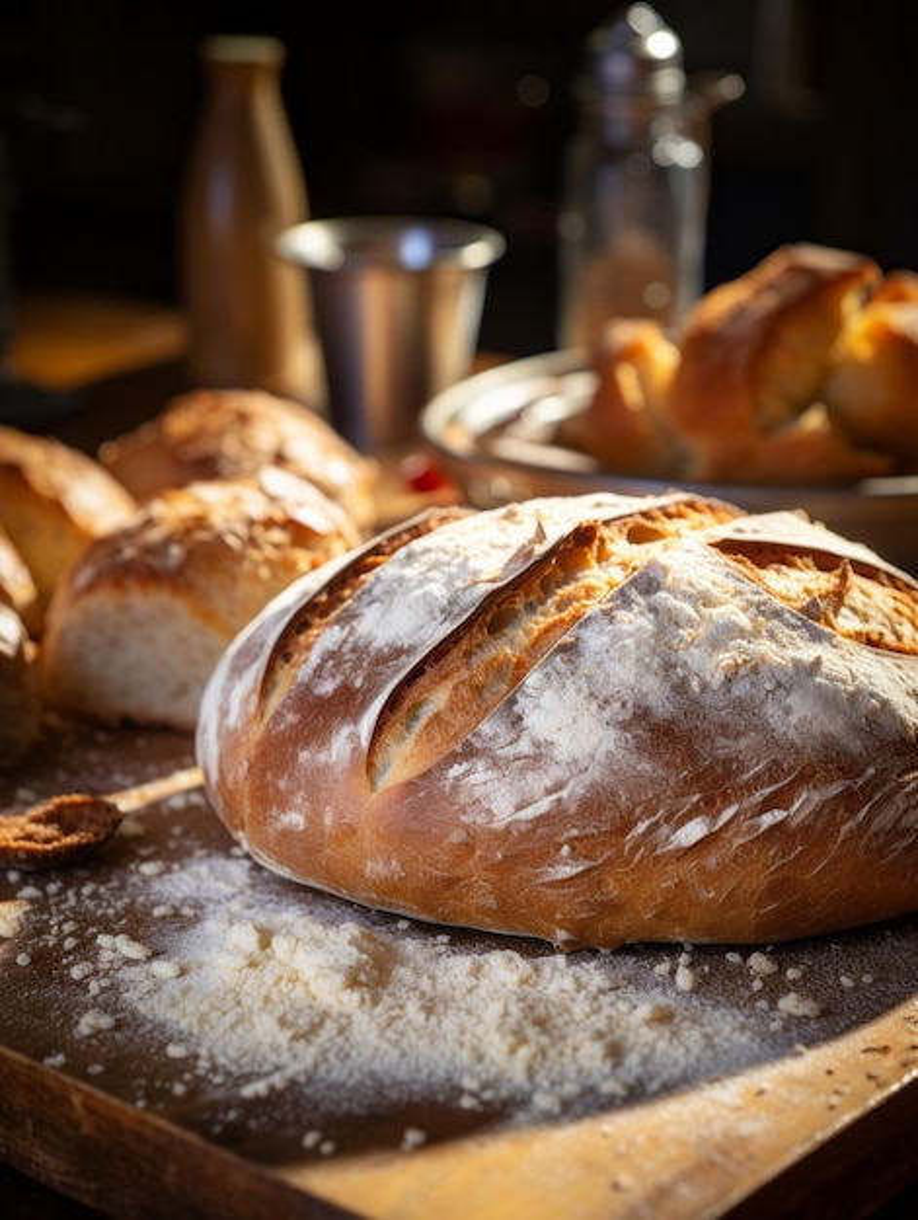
Q: Find the true width of the stainless steel cup at (392, 312). Reply in plain English.
A: 0.12 metres
